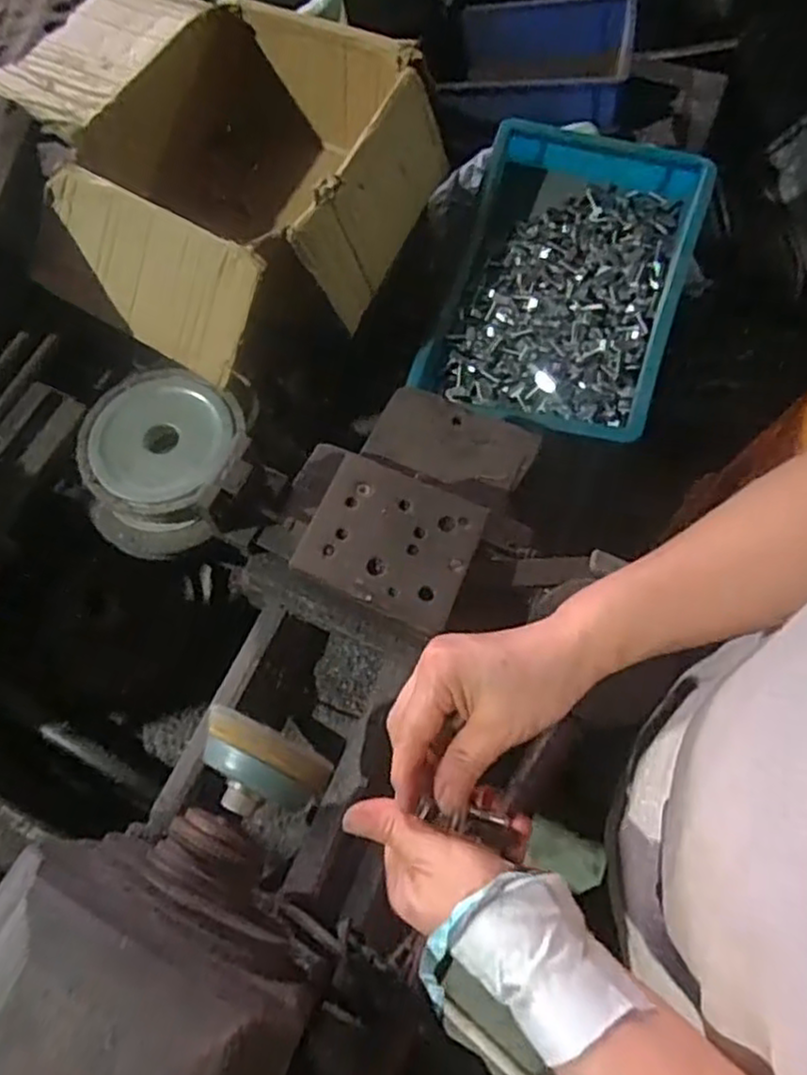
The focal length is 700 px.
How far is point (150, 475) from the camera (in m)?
0.659
